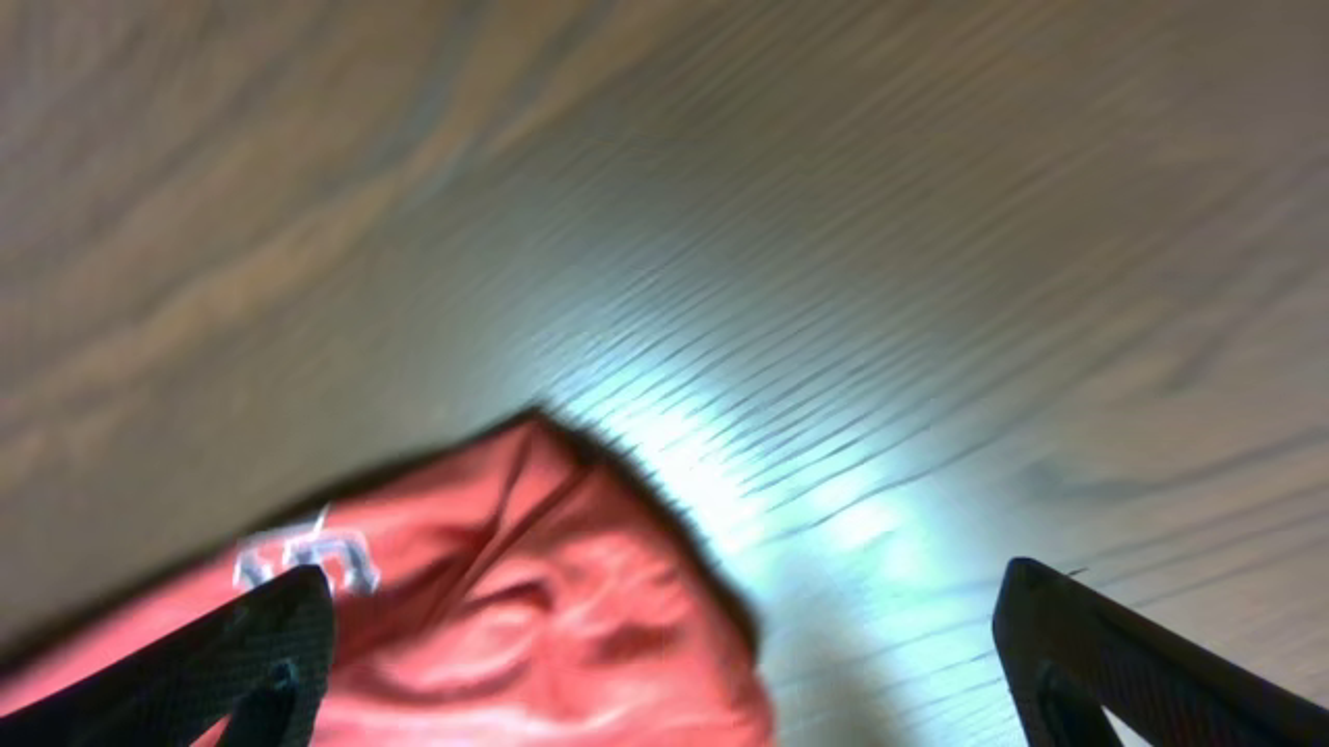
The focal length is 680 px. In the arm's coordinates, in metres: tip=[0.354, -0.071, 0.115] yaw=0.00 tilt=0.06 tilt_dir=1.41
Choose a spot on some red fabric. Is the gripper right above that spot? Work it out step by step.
Red fabric: at (536, 633)
Going straight down, the gripper lands at: (656, 336)
Error right in the image ≈ -0.040 m
Error up in the image ≈ -0.096 m
Image right, in the arm's axes = (cos(yaw), sin(yaw)) = (cos(0.00), sin(0.00)) = (1.000, 0.000)
Image up, in the arm's axes = (-sin(yaw), cos(yaw)) = (0.000, 1.000)
Move = error right × image right + error up × image up = -0.040 × (1.000, 0.000) + (-0.096) × (0.000, 1.000) = (-0.040, -0.096) m
New position = tip + move = (0.354, -0.071) + (-0.040, -0.096) = (0.314, -0.167) m
Length of the move = √((-0.040)² + (-0.096)²) = 0.104 m
Lined up (within 0.02 m)? 0.104 ≥ 0.02, so no
